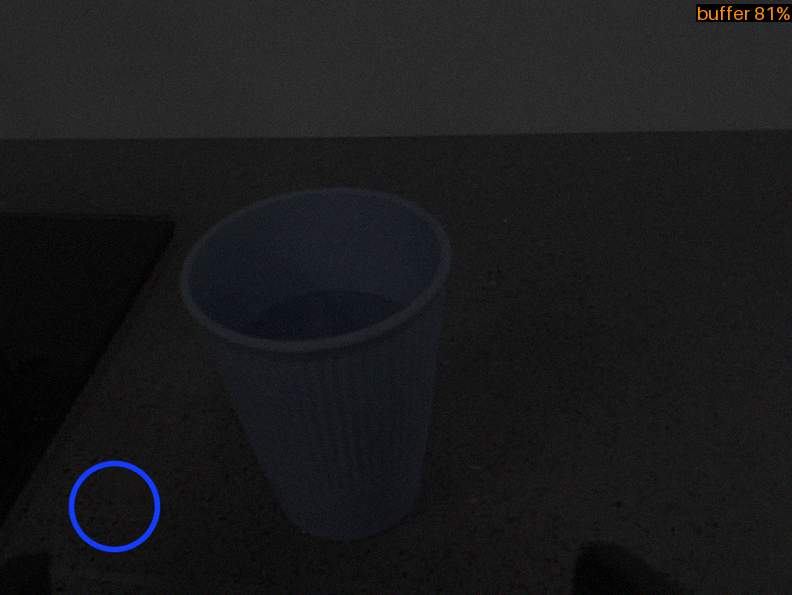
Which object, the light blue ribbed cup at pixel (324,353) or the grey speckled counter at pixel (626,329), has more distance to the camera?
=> grey speckled counter
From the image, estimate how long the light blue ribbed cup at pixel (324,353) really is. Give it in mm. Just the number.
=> 116
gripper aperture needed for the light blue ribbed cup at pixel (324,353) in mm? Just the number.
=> 71
